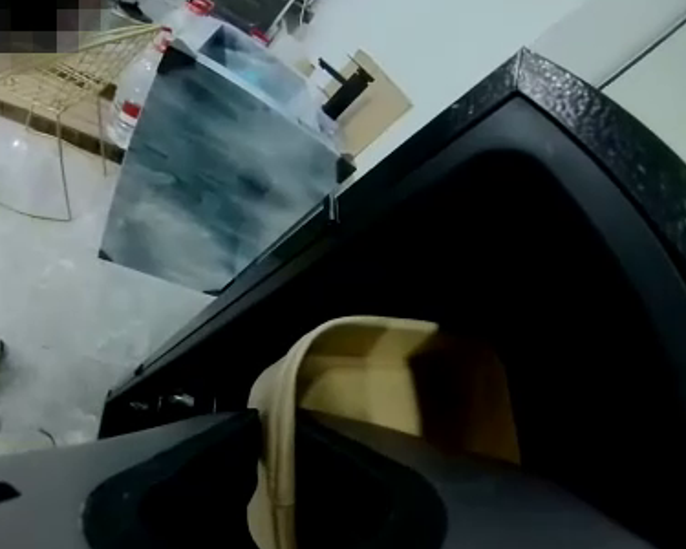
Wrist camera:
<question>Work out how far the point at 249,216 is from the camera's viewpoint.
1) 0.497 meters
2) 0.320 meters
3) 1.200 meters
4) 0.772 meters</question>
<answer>4) 0.772 meters</answer>
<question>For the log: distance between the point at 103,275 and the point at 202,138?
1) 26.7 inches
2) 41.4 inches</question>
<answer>1) 26.7 inches</answer>
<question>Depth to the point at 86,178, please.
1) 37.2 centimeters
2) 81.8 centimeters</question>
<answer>2) 81.8 centimeters</answer>
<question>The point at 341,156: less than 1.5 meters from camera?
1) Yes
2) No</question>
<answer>1) Yes</answer>
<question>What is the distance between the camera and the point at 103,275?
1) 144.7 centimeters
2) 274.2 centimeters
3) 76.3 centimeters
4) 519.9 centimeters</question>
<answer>3) 76.3 centimeters</answer>
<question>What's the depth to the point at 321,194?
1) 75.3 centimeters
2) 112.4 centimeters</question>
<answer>1) 75.3 centimeters</answer>
